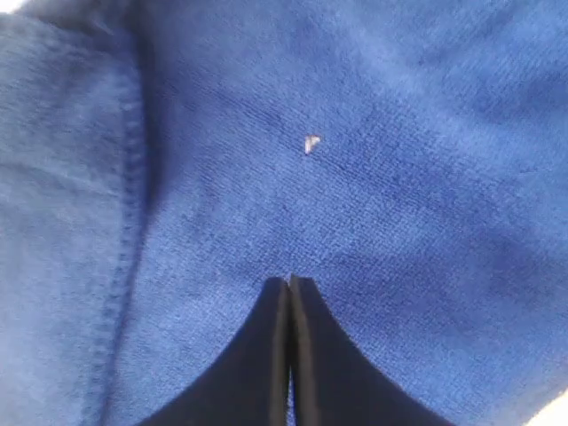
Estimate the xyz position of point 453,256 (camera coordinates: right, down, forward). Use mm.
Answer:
(52, 19, 133)

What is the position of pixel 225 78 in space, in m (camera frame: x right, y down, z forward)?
(-0.018, -0.037, 0.141)

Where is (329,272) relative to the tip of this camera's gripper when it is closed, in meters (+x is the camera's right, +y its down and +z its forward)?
(0.014, -0.007, 0.021)

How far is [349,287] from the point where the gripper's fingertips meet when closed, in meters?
0.028

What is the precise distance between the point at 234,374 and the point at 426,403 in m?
0.090

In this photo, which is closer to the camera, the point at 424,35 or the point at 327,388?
the point at 327,388

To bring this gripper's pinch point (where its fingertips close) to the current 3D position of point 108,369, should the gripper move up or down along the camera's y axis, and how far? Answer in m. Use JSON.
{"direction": "down", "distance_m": 0.030}

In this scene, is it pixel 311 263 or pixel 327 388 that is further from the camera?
pixel 311 263

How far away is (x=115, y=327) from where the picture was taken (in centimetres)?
15.4

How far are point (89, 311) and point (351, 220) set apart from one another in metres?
0.096

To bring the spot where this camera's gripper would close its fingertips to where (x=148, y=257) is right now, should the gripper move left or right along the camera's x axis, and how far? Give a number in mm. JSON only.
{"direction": "left", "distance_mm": 48}

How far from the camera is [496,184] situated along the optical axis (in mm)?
129

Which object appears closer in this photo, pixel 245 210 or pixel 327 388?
pixel 327 388

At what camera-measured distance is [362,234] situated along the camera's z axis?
13.8 cm

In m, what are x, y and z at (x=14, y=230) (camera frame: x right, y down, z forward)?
(-0.095, 0.013, 0.157)

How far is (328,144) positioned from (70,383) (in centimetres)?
12.4

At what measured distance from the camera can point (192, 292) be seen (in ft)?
0.489

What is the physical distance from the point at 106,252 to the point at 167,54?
70 mm

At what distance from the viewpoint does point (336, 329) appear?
0.290ft

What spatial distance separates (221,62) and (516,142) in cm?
9.3

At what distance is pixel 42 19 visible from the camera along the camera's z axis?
0.486ft

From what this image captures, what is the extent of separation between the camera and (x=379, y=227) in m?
0.137

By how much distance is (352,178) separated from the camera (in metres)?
0.137

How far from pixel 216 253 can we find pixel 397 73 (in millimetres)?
81

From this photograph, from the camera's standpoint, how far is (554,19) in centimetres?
12.4
